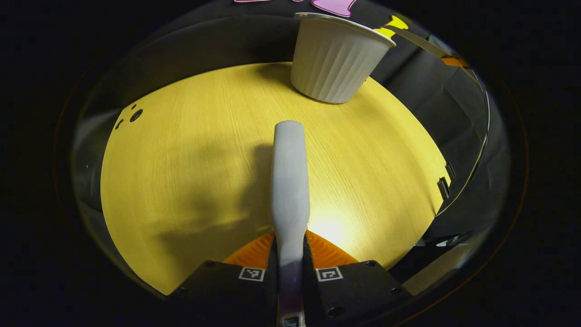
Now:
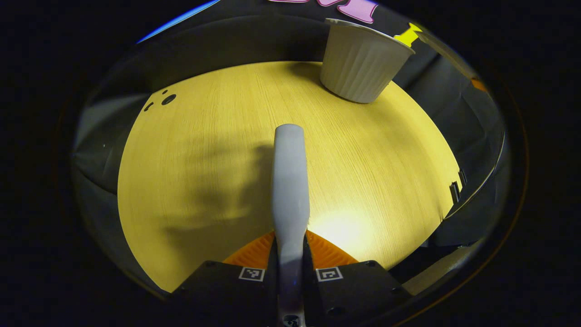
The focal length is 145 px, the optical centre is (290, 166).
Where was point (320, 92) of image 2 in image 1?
[289, 94]
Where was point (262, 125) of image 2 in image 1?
[225, 138]
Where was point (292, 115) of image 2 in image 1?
[258, 124]
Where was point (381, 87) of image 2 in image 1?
[358, 84]
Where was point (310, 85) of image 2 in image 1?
[278, 88]
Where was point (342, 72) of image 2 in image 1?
[312, 71]
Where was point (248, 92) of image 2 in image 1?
[212, 102]
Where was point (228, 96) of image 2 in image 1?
[192, 108]
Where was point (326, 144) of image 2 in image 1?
hidden
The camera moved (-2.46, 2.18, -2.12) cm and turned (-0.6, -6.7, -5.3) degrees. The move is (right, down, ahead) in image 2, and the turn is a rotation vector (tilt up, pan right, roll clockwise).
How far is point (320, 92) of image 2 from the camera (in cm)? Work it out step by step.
Same point in image 1: (289, 94)
Lens distortion: too large to triangulate
Estimated depth ≈ 31.6 cm
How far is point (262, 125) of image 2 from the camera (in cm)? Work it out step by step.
Same point in image 1: (225, 138)
Lens distortion: too large to triangulate
Estimated depth ≈ 25.9 cm
